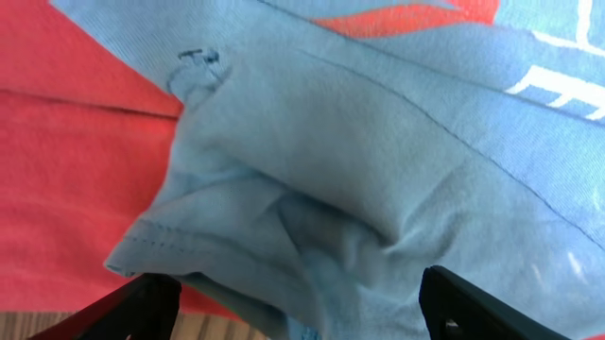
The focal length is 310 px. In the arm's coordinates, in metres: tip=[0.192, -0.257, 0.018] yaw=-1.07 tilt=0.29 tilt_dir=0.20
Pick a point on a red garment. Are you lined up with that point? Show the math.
Red garment: at (66, 161)
Going straight down, the gripper lands at: (295, 259)
Gap right in the picture ≈ -0.079 m
Gap up in the picture ≈ 0.035 m
Picture right, in the arm's axes = (cos(yaw), sin(yaw)) = (cos(-1.07), sin(-1.07)) = (0.480, -0.877)
Picture up, in the arm's axes = (-sin(yaw), cos(yaw)) = (0.877, 0.480)
Move = gap right × picture right + gap up × picture up = -0.079 × (0.480, -0.877) + 0.035 × (0.877, 0.480) = (-0.007, 0.086) m
Target = tip + move = (0.192, -0.257) + (-0.007, 0.086) = (0.185, -0.171) m
Length of the move = √((-0.007)² + 0.086²) = 0.086 m
Lined up (within 0.02 m)? 0.086 ≥ 0.02, so no
